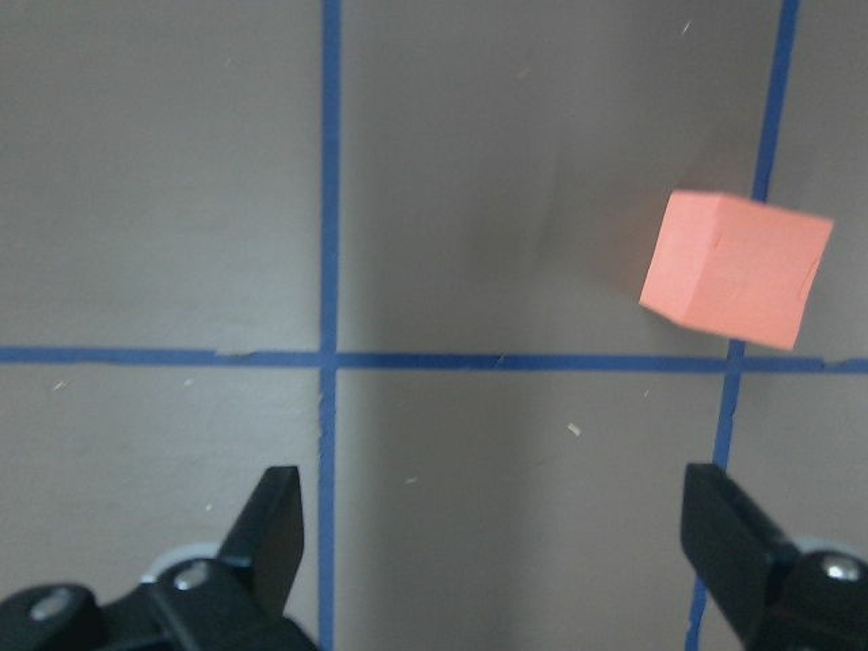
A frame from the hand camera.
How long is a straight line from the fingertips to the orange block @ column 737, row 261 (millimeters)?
Roughly 206 millimeters.
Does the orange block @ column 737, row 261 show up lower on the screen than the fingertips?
No.
